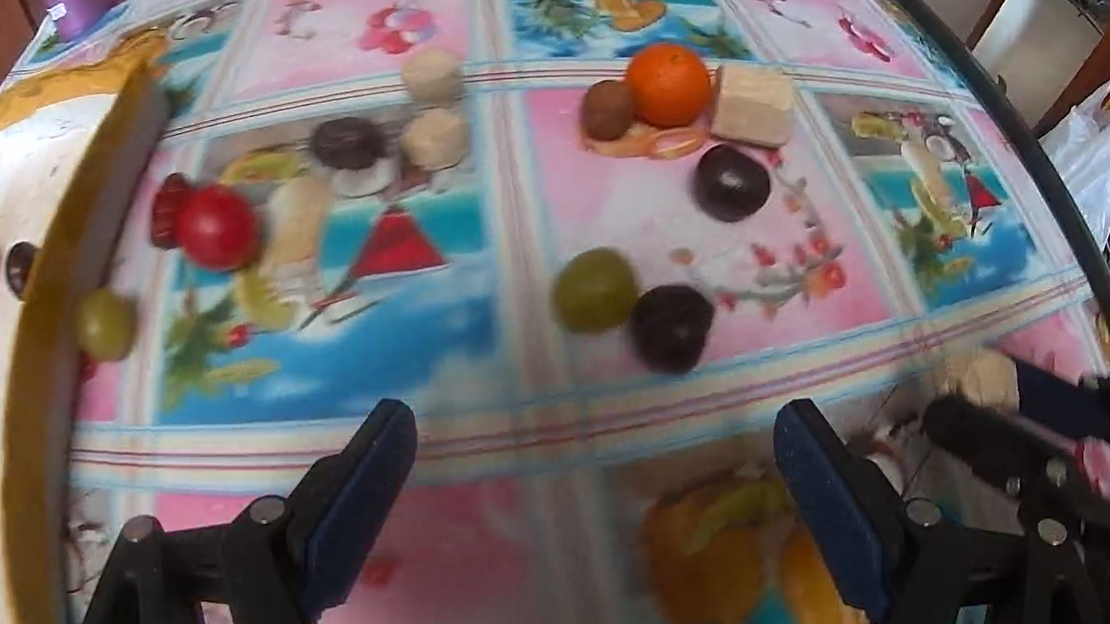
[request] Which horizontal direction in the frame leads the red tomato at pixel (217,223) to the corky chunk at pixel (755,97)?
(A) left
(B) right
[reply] (B)
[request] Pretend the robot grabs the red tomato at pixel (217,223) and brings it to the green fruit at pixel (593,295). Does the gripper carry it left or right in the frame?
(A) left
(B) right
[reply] (B)
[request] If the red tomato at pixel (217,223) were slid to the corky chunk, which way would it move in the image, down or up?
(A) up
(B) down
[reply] (A)
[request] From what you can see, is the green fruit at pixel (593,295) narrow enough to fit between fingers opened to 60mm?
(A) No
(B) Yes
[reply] (B)
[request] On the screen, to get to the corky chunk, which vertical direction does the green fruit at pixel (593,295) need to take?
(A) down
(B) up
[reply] (B)
